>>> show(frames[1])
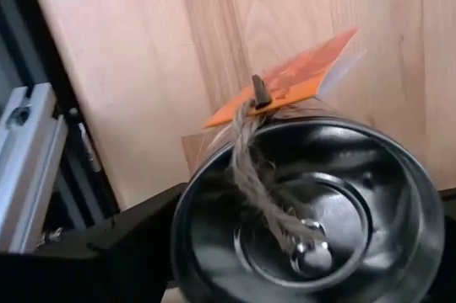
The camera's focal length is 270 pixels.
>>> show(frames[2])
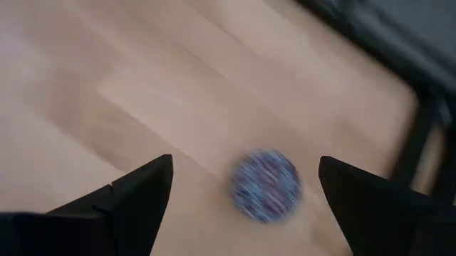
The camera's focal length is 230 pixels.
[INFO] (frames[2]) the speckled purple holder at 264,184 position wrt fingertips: 2.3 centimetres to the right, 6.6 centimetres down, 8.1 centimetres forward
